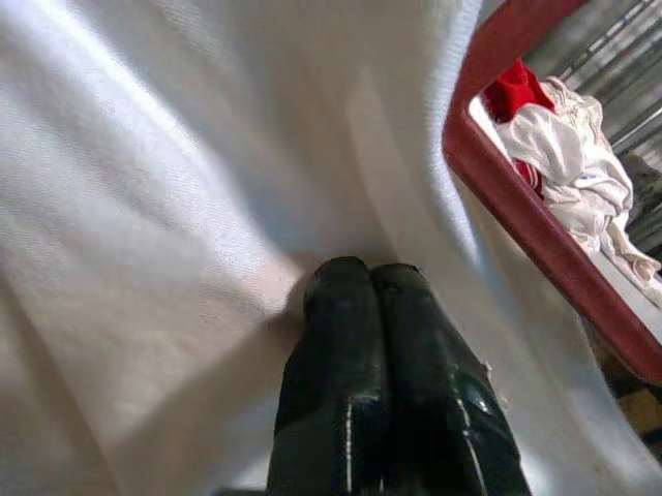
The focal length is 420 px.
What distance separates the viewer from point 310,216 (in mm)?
88

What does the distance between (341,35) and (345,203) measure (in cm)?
3.1

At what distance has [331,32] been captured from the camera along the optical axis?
2.65 inches

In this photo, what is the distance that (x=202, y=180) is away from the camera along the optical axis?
0.274ft

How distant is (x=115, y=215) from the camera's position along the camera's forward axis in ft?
0.254

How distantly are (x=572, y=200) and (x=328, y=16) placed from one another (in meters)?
0.686

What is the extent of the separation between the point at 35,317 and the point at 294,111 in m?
0.067

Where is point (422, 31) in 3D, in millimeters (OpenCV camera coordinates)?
(12, -32, 60)

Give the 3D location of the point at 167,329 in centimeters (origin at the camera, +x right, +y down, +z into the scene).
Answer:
(-3.8, 1.7, 9.4)

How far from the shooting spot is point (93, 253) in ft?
0.260

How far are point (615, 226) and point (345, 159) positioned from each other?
85.7 cm

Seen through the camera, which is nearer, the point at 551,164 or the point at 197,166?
the point at 197,166

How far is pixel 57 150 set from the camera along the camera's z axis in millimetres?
73

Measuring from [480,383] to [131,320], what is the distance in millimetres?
71

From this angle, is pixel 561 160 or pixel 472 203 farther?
pixel 561 160

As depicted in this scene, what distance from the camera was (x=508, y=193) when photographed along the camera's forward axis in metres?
0.077

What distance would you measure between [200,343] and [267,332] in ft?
0.055

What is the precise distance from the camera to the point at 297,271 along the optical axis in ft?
0.303

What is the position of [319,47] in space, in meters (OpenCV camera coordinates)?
(-0.003, -0.035, 0.070)

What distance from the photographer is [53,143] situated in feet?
0.236

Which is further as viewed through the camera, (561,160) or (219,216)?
(561,160)
